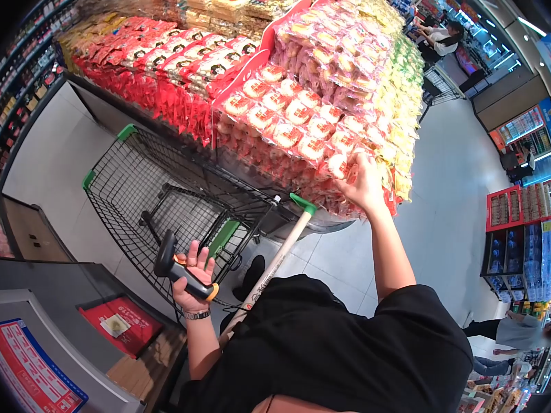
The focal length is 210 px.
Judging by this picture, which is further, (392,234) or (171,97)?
(171,97)

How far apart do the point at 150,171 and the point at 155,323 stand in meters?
0.868

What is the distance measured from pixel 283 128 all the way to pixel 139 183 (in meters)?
0.839

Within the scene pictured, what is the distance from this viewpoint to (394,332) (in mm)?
200

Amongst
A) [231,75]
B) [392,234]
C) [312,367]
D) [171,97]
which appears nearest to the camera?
[312,367]

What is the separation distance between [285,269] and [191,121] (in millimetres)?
1166

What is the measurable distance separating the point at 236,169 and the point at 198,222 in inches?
16.71

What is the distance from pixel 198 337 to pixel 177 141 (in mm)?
719

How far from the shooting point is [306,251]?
4.855 feet

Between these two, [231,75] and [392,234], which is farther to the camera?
[231,75]

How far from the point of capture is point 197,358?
14.15 inches

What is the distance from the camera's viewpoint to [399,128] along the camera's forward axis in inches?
21.73

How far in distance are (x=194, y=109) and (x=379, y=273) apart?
23.81 inches

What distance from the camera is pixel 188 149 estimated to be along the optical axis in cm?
82.4

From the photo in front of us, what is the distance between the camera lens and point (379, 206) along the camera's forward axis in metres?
0.392

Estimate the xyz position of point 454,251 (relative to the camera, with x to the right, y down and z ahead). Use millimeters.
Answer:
(2216, 540, 1887)

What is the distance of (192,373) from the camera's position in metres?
0.353

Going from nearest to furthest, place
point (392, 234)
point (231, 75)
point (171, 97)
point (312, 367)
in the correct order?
point (312, 367), point (392, 234), point (231, 75), point (171, 97)

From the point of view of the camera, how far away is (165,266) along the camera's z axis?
37.6 centimetres

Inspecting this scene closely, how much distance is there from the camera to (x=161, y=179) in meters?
0.988

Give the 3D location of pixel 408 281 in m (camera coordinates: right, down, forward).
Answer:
(0.290, 0.161, 0.374)

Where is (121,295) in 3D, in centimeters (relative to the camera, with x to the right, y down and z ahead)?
(-100.5, 56.2, 101.5)
